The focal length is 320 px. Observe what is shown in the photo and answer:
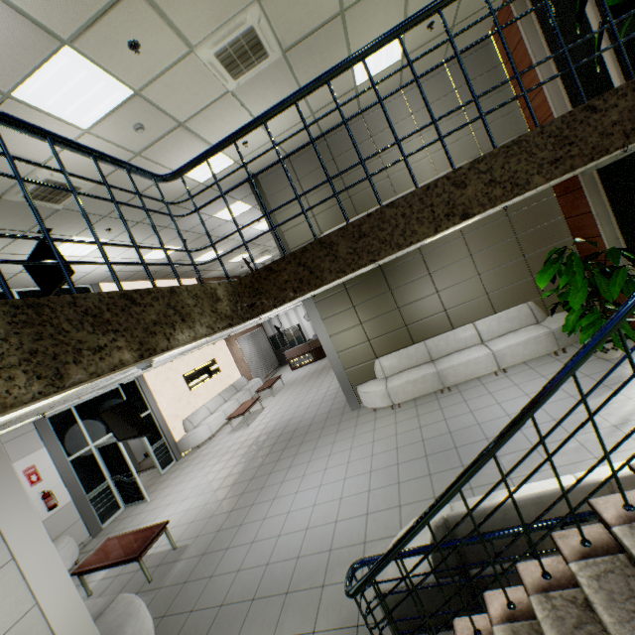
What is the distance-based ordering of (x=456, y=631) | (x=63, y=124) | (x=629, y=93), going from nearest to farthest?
(x=629, y=93), (x=456, y=631), (x=63, y=124)

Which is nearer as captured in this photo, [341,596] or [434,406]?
[341,596]

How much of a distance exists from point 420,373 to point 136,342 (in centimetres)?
693

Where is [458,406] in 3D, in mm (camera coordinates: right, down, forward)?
(2863, 1798, 6430)

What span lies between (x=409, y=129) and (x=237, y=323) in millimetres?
7367

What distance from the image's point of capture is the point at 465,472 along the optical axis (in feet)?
6.80

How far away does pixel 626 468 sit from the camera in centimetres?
284

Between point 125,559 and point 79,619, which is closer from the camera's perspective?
point 79,619

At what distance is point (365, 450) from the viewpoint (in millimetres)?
6336

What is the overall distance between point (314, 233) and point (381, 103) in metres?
0.93

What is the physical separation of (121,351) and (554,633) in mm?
2715

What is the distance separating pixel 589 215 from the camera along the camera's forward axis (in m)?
6.14

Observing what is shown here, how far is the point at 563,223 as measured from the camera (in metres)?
6.98

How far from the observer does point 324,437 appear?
7789 millimetres

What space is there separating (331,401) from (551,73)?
30.0 feet

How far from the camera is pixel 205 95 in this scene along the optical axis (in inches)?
197

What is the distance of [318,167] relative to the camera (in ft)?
25.9

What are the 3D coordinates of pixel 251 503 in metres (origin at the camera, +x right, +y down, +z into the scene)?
(-1.31, 3.69, 6.30)

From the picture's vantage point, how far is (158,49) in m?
3.96

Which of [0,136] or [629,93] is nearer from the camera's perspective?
[0,136]

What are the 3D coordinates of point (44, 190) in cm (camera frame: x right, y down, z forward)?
(-463, -216, 538)

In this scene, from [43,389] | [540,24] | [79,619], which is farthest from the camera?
[540,24]

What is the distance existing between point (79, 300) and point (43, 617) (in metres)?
3.88
